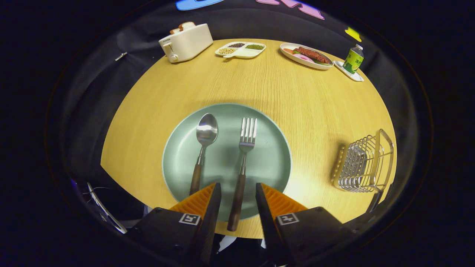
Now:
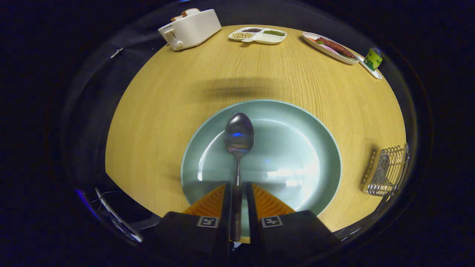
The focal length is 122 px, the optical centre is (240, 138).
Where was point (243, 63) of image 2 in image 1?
[221, 76]
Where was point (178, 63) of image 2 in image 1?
[173, 75]
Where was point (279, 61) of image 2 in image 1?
[251, 74]
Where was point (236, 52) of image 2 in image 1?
[218, 67]
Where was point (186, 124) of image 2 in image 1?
[173, 122]
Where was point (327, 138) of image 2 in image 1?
[277, 130]
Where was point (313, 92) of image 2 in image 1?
[274, 96]
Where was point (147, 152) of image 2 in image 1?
[140, 145]
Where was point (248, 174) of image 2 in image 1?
[211, 159]
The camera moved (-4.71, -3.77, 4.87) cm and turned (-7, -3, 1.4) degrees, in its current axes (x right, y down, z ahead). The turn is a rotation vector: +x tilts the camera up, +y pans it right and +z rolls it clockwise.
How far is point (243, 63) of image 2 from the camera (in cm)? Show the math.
Same point in image 1: (221, 76)
Lens distortion: too large to triangulate
Depth by eye ≈ 20.8 cm
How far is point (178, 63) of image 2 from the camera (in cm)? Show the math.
Same point in image 1: (173, 75)
Lens distortion: too large to triangulate
Depth by eye ≈ 25.0 cm
